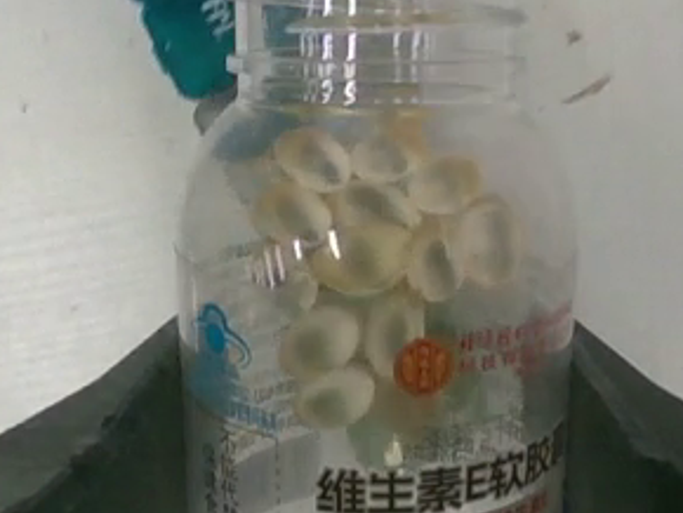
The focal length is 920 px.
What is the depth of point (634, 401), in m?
0.104
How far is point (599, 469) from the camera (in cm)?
10.5
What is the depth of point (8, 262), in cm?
26.7
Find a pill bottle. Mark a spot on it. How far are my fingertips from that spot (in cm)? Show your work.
Where the fingertips would meet: at (378, 332), depth ≈ 14.9 cm
Pill bottle: at (375, 252), depth ≈ 9.9 cm
Ahead = object depth − fingertip depth = 9.9 − 14.9 = -5.0 cm
Right of the fingertips ≈ 0.0 cm
Down from the fingertips ≈ -1.4 cm
Total distance = √(ahead² + right² + down²) = √((-5.0)² + 0.0² + (-1.4)²) = 5.2 cm
